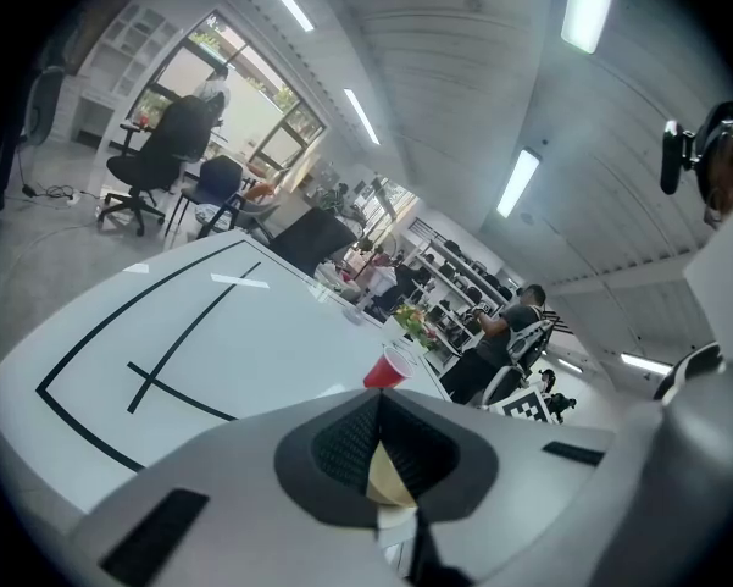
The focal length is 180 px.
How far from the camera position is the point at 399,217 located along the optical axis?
407.0 centimetres

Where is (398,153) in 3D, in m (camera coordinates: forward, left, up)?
(3.013, -0.569, 2.672)

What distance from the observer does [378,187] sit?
4.220 metres

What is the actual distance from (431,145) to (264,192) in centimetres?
253.7

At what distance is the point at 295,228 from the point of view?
103.4 centimetres

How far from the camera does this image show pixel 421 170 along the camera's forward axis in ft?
10.250

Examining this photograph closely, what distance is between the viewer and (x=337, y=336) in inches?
16.18

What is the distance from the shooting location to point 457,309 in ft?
10.233

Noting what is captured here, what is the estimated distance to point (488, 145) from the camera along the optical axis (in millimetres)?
1586

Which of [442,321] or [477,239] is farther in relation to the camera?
[477,239]

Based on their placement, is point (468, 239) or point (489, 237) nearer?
point (489, 237)

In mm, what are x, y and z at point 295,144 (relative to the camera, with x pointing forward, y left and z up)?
(3305, 1563, 3238)

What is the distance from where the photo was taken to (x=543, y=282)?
104.87 inches

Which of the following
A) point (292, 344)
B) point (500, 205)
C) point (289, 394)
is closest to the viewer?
point (289, 394)

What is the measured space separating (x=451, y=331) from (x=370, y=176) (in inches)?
161.57

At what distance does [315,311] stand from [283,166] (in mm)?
4530

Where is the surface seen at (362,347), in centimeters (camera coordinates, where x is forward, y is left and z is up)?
(45.2, 1.0, -13.5)

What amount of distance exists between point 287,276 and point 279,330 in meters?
0.217

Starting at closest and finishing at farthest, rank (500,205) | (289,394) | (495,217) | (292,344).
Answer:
(289,394)
(292,344)
(500,205)
(495,217)

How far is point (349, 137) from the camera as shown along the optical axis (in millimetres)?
3598

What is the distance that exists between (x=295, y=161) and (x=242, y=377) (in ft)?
15.648

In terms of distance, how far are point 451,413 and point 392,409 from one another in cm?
3.2

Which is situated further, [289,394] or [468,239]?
[468,239]
